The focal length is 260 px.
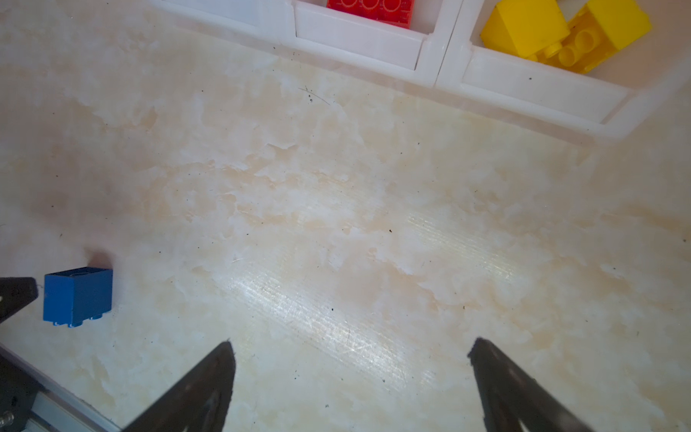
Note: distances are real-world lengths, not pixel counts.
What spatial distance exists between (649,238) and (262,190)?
29.9cm

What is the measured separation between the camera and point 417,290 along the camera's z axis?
20.8 centimetres

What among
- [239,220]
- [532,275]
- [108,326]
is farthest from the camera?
[108,326]

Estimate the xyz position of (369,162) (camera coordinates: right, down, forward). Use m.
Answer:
(0.021, -0.042, 0.213)

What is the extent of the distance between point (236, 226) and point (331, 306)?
4.30 inches

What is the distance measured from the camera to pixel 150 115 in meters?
0.25

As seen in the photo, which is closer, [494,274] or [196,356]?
[494,274]

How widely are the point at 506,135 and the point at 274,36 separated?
190mm

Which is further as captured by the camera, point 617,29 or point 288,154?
point 288,154

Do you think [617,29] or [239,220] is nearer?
[617,29]

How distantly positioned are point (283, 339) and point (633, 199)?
0.29 metres

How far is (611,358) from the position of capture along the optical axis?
18.4 centimetres

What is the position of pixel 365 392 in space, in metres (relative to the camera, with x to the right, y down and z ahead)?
(0.018, 0.138, 0.218)

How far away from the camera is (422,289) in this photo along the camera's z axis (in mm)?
208

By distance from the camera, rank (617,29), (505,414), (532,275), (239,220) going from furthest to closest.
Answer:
1. (239,220)
2. (532,275)
3. (617,29)
4. (505,414)

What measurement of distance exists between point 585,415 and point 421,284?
0.15m

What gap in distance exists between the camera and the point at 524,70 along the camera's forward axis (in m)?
0.15

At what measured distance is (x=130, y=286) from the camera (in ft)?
0.85

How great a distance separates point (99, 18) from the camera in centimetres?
25.8

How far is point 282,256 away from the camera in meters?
0.23

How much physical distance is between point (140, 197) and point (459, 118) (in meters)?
0.30

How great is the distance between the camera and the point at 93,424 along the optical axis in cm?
27.2

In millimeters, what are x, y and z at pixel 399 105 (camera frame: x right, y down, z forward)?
(45, -85, 207)
